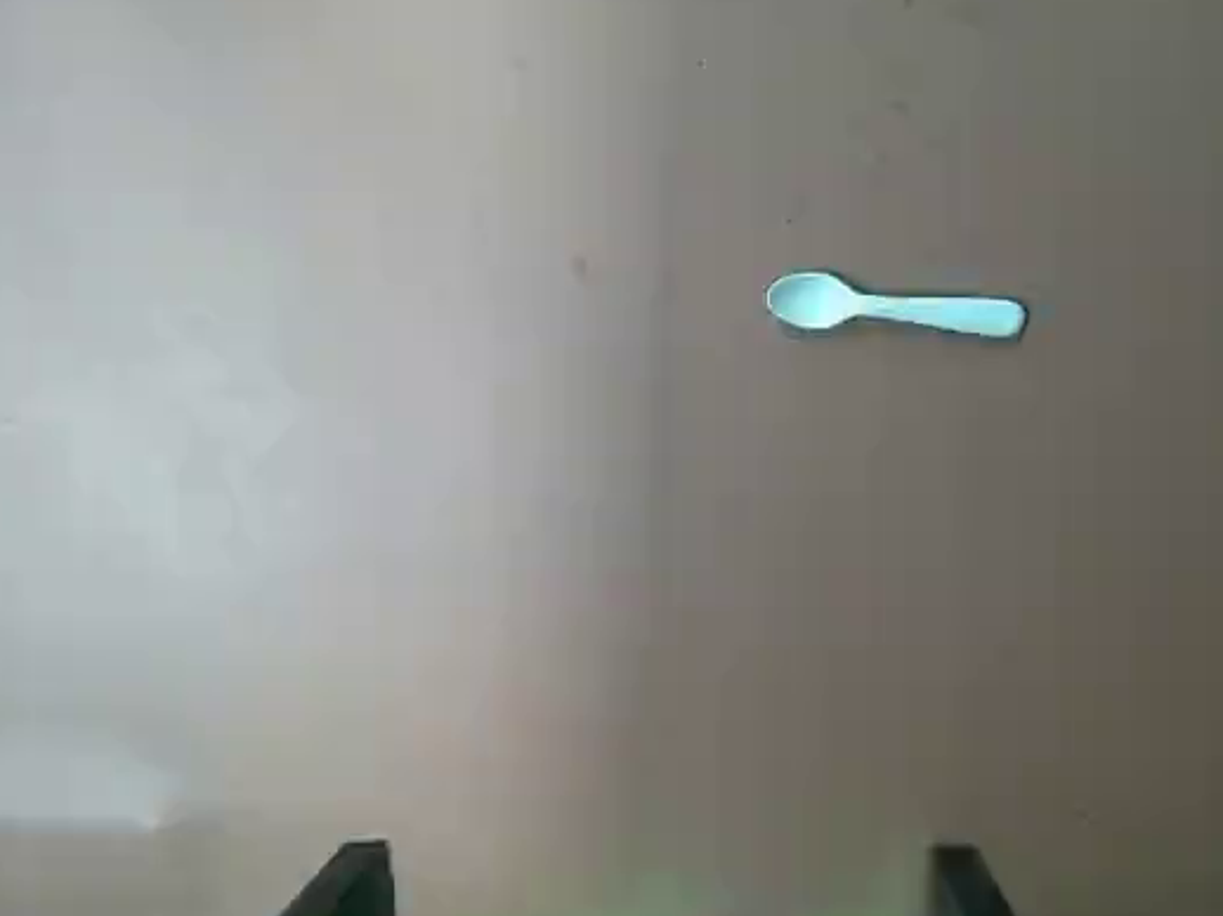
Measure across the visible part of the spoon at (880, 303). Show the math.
Actual span ≈ 15.8 cm
Opposite edges: (768, 298), (1022, 311)
Apparent span = √((1022 - 768)² + (311 - 298)²) = 254 px
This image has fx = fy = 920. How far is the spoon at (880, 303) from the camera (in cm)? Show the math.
Depth = focal length · actual span / apparent span = 920 · 15.8 / 254 = 57.2 cm
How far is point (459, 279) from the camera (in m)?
0.571
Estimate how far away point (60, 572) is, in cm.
63.2
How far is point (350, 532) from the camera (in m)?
0.619
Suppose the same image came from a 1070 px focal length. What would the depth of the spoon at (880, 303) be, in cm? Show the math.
Depth = focal length · actual span / apparent span = 1070 · 15.8 / 254 = 66.6 cm
